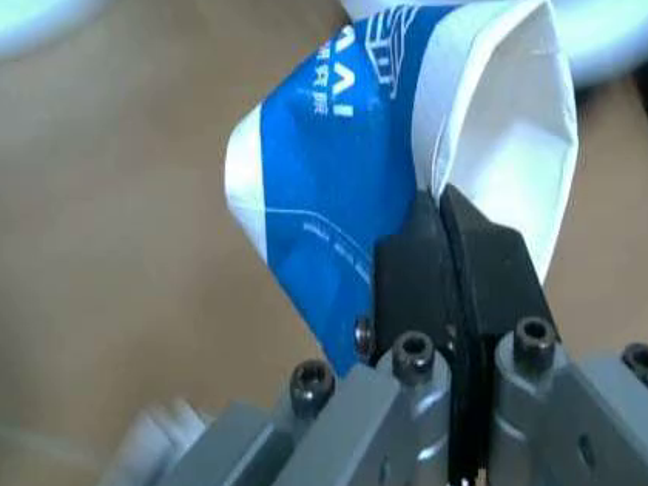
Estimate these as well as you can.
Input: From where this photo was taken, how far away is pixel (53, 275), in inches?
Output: 20.4 inches
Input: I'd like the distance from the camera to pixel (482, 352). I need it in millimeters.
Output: 93 millimeters
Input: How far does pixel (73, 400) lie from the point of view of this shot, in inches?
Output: 17.1 inches
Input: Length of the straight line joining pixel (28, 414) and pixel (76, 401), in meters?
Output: 0.039 meters
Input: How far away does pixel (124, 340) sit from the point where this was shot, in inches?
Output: 18.0 inches
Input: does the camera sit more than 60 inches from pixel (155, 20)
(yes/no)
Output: no
